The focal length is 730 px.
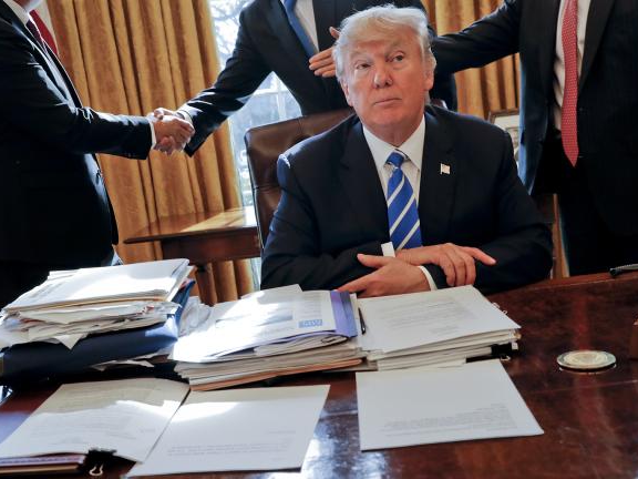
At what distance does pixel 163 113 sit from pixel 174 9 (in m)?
1.03

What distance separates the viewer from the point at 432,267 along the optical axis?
1.60 m

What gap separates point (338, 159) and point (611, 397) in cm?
108

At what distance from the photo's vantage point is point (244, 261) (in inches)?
145

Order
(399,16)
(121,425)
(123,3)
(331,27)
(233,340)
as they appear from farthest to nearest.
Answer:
(123,3), (331,27), (399,16), (233,340), (121,425)

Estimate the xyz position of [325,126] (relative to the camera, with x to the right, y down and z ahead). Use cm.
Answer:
(2, -32, 210)

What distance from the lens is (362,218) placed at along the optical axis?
70.5 inches

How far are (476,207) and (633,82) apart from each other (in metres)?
0.70

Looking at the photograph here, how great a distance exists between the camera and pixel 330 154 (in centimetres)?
190

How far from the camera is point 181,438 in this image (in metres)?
1.00

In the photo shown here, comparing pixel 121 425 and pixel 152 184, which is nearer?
pixel 121 425

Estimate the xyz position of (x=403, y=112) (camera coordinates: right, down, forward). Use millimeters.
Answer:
(216, -324, 1862)

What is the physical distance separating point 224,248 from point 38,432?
6.44 feet

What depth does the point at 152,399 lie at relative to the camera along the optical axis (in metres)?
1.12

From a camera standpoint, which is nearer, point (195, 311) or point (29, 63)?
point (195, 311)

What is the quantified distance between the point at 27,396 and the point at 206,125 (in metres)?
1.80

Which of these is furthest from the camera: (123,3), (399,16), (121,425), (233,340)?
(123,3)

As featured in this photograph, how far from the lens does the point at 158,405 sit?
43.3 inches

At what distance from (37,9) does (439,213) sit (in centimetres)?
245

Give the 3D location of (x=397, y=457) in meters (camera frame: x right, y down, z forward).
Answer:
(0.09, 0.26, 0.87)

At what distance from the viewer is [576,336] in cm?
119

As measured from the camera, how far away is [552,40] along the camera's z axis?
85.4 inches

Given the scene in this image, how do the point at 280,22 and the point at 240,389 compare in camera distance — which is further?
the point at 280,22
